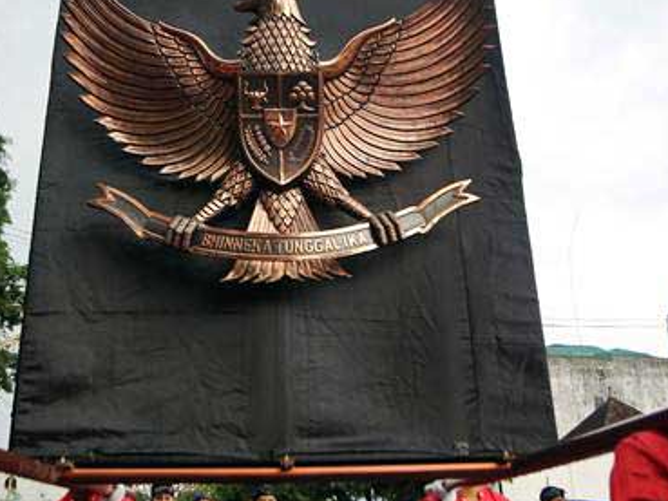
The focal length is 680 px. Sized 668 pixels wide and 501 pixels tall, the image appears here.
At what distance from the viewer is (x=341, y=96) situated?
352 cm

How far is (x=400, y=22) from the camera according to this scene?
11.7ft

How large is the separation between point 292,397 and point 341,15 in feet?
6.99

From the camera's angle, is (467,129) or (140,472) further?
(467,129)

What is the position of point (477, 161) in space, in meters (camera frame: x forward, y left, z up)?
(3.48, -0.71, 0.44)

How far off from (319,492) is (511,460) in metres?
25.9

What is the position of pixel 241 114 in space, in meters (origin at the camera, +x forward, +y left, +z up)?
(3.32, 0.45, 0.66)

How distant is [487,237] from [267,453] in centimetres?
145

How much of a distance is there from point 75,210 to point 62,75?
819 millimetres

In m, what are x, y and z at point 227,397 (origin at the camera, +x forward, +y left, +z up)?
(2.87, 0.46, -0.63)

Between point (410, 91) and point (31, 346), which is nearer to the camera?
point (31, 346)

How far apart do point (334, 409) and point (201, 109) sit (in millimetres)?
1639

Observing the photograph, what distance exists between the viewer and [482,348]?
308 centimetres

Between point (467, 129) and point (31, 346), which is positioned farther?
point (467, 129)

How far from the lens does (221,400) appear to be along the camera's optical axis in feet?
9.40

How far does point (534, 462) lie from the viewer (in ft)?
7.58

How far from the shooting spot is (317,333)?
3.03 metres

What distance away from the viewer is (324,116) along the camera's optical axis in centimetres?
336

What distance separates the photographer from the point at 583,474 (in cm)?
2137

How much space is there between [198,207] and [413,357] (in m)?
1.25

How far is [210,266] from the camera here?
10.2 ft
